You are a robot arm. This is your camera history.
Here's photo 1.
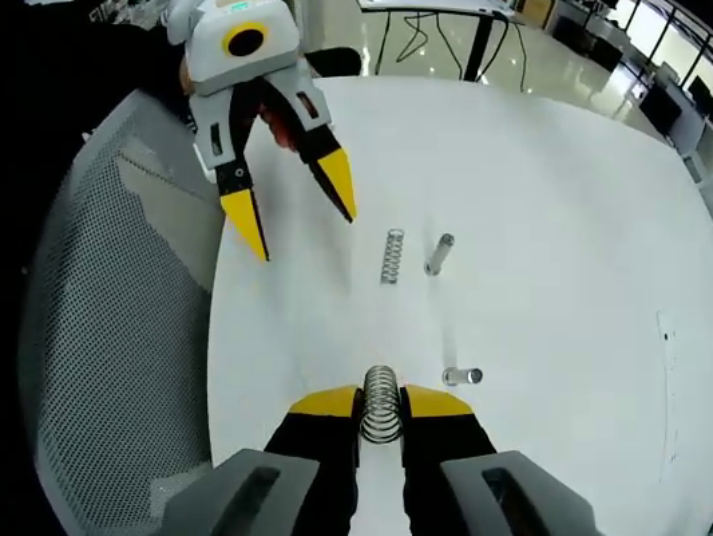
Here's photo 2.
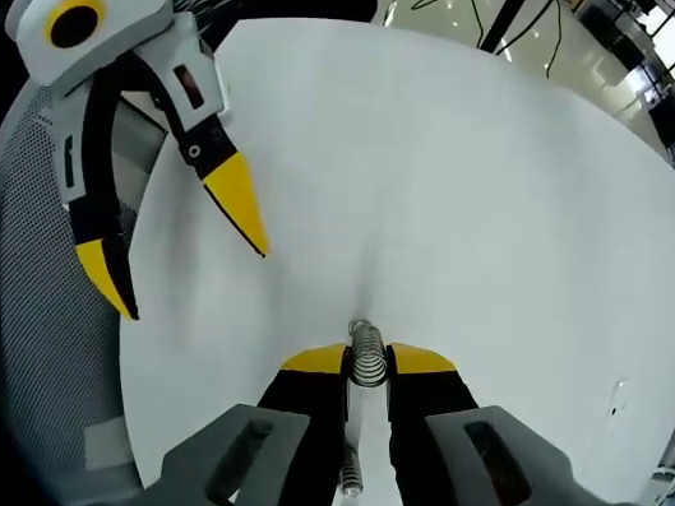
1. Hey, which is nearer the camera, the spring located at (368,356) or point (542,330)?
spring located at (368,356)
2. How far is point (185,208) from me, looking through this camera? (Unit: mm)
210
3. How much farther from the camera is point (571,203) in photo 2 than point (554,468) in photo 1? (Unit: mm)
38
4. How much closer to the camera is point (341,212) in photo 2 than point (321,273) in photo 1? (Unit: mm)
60
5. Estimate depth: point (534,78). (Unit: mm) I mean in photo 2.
248
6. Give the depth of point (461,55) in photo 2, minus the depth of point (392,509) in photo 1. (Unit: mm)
70
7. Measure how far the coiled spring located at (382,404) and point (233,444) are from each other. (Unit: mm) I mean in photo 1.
185
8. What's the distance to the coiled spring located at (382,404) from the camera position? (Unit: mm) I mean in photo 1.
116
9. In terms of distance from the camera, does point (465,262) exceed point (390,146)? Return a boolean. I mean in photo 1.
False
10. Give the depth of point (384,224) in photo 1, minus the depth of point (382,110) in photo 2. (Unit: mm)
60
